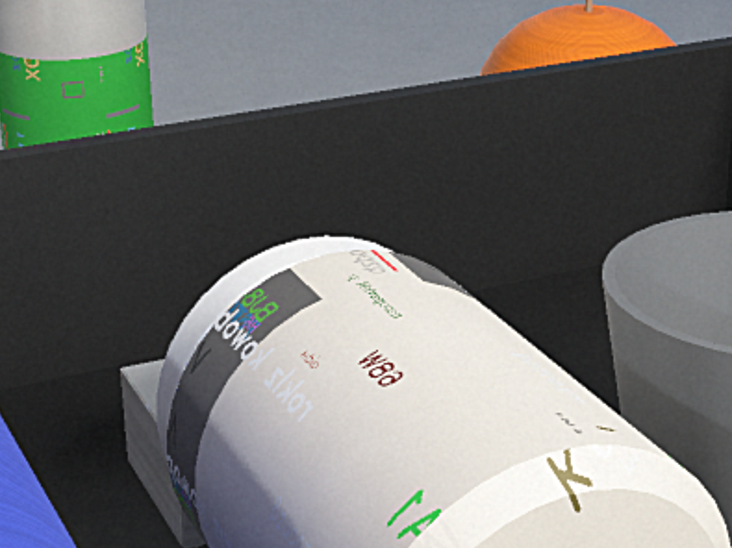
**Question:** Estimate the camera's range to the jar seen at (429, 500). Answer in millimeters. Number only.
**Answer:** 321

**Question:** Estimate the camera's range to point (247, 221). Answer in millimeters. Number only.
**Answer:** 547

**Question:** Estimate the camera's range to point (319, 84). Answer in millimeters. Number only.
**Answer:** 2876

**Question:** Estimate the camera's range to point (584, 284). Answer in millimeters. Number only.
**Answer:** 597

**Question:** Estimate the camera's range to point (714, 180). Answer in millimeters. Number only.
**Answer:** 618

